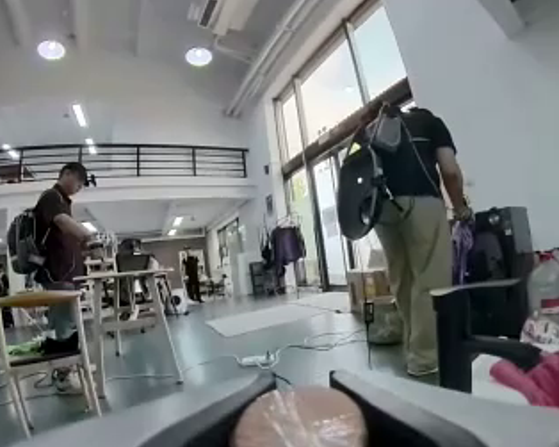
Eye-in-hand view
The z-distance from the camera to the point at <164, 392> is 1.45 meters.
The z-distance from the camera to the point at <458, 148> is 2.32 meters.
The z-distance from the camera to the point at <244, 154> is 7.08 meters.
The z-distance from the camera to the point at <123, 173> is 5.60 meters.
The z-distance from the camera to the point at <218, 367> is 1.82 meters.
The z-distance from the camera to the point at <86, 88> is 5.12 meters.
